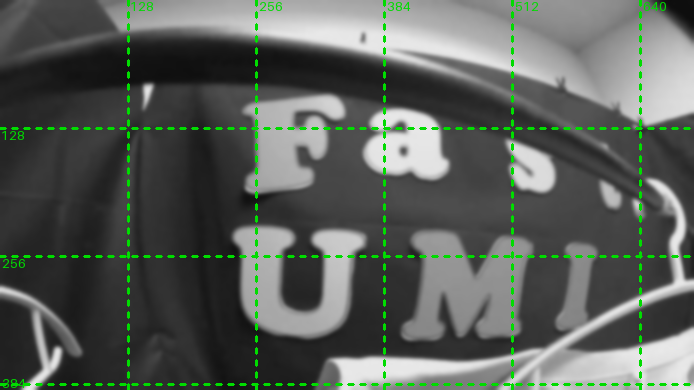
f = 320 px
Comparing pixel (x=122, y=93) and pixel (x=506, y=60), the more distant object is pixel (x=506, y=60).
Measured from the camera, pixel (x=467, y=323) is 686 millimetres away.
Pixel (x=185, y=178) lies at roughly 775 millimetres from the camera.
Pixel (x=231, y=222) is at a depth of 751 millimetres.
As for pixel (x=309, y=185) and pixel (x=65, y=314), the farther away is pixel (x=309, y=185).
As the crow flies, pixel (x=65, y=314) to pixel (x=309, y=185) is 654 millimetres.
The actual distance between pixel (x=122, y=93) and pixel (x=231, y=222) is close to 551 millimetres.
